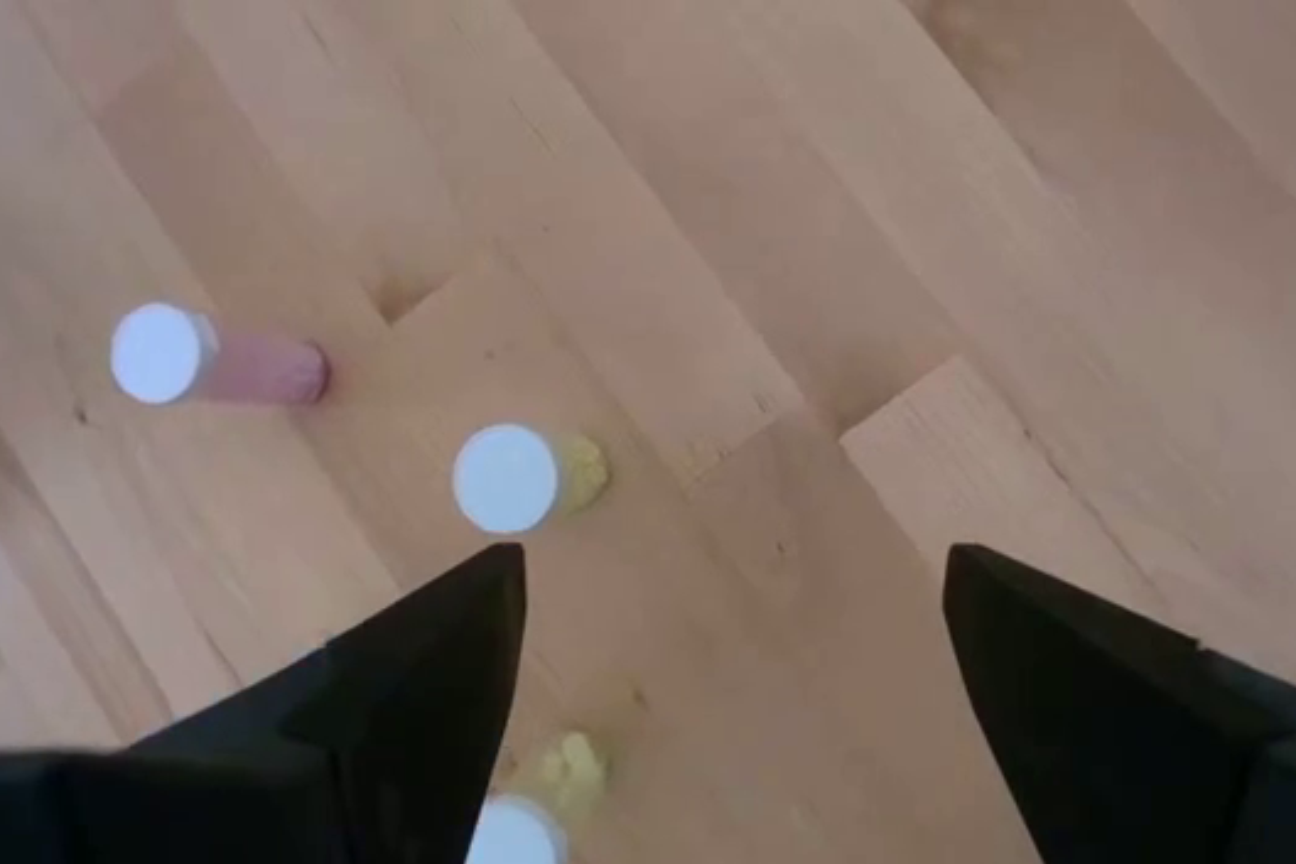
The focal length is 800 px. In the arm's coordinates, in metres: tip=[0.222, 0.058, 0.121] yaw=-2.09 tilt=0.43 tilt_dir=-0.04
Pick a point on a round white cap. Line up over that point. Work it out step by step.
Round white cap: pixel (509, 470)
Where the gripper would land: (803, 509)
Gap right in the image ≈ -0.066 m
Gap up in the image ≈ 0.012 m
Image right, in the arm's axes = (cos(yaw), sin(yaw)) = (cos(-2.09), sin(-2.09)) = (-0.496, -0.868)
Image up, in the arm's axes = (-sin(yaw), cos(yaw)) = (0.868, -0.496)
Move = gap right × image right + gap up × image up = -0.066 × (-0.496, -0.868) + 0.012 × (0.868, -0.496) = (0.043, 0.051) m
Target = tip + move = (0.222, 0.058) + (0.043, 0.051) = (0.265, 0.109) m
Distance to move = √(0.043² + 0.051²) = 0.067 m
Lined up to begin with (within 0.02 m)? 0.067 ≥ 0.02, so no
